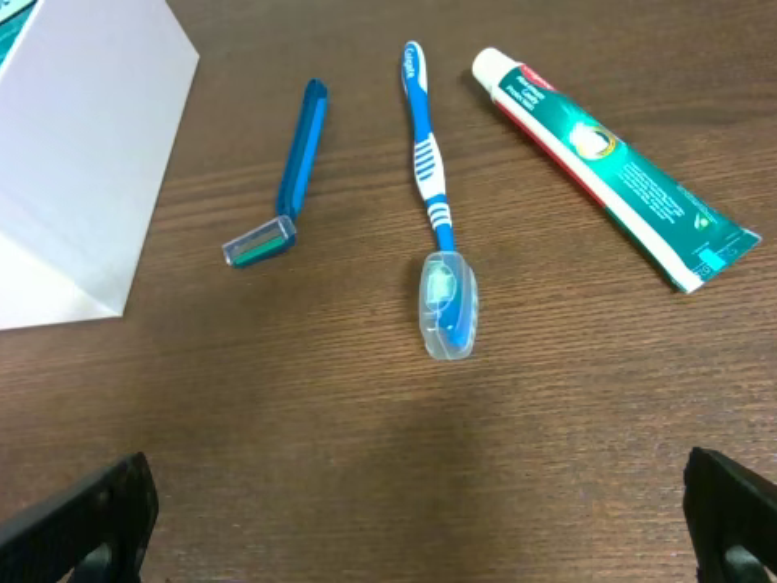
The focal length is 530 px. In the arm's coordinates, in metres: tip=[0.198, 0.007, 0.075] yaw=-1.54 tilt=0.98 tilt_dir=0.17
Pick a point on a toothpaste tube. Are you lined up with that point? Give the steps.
Toothpaste tube: at (693, 242)
Where the gripper would land if it went straight down: (461, 533)
Error right in the image ≈ 0.090 m
Error up in the image ≈ 0.095 m
Image right, in the arm's axes = (cos(yaw), sin(yaw)) = (cos(-1.54), sin(-1.54)) = (0.031, -1.000)
Image up, in the arm's axes = (-sin(yaw), cos(yaw)) = (1.000, 0.031)
Move = error right · image right + error up · image up = 0.090 · (0.031, -1.000) + 0.095 · (1.000, 0.031) = (0.098, -0.087) m
Target = tip + move = (0.198, 0.007) + (0.098, -0.087) = (0.296, -0.080) m
Length of the move = √(0.098² + (-0.087)²) = 0.131 m
Lined up (within 0.02 m)? 0.131 ≥ 0.02, so no
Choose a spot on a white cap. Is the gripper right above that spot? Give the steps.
White cap: at (492, 65)
Where the gripper would land if it went straight down: (461, 533)
Error right in the image ≈ 0.026 m
Error up in the image ≈ 0.196 m
Image right, in the arm's axes = (cos(yaw), sin(yaw)) = (cos(-1.54), sin(-1.54)) = (0.031, -1.000)
Image up, in the arm's axes = (-sin(yaw), cos(yaw)) = (1.000, 0.031)
Move = error right · image right + error up · image up = 0.026 · (0.031, -1.000) + 0.196 · (1.000, 0.031) = (0.197, -0.020) m
Target = tip + move = (0.198, 0.007) + (0.197, -0.020) = (0.395, -0.013) m
Length of the move = √(0.197² + (-0.020)²) = 0.198 m
Lined up (within 0.02 m)? 0.198 ≥ 0.02, so no
